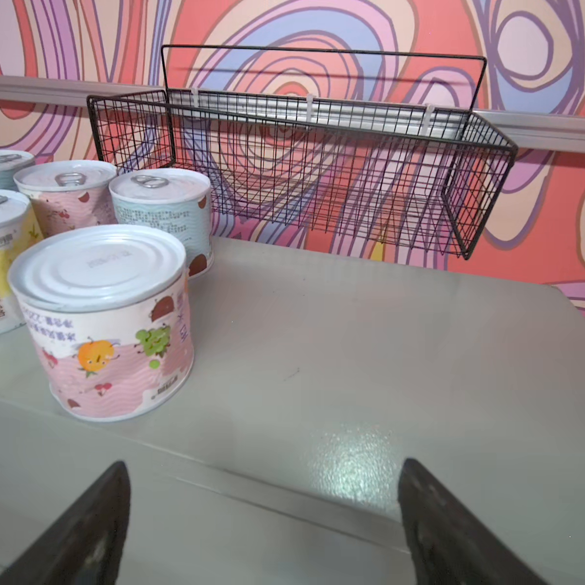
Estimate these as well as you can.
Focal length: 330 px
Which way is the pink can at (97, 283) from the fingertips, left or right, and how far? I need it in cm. left by 7 centimeters
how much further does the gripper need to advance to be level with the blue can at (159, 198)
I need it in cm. 18 centimeters
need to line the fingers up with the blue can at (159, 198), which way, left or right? left
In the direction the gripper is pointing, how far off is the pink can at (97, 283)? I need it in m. 0.07 meters
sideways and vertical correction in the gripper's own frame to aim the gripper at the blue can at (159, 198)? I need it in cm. left by 7 centimeters / up by 4 centimeters
